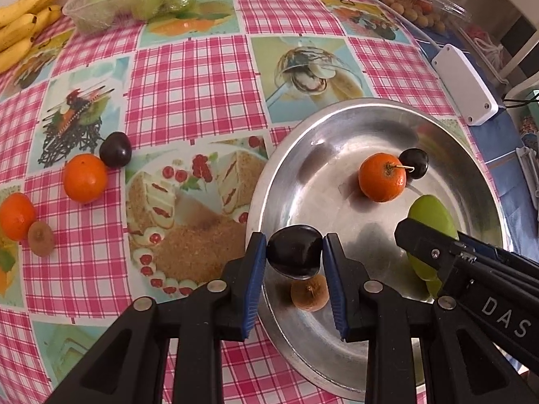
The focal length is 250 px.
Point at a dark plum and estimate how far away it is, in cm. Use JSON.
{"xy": [294, 256], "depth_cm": 11.0}
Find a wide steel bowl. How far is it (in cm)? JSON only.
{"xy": [485, 201], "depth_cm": 18.4}
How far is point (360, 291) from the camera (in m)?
0.073
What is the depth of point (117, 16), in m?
0.194
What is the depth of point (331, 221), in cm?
17.3
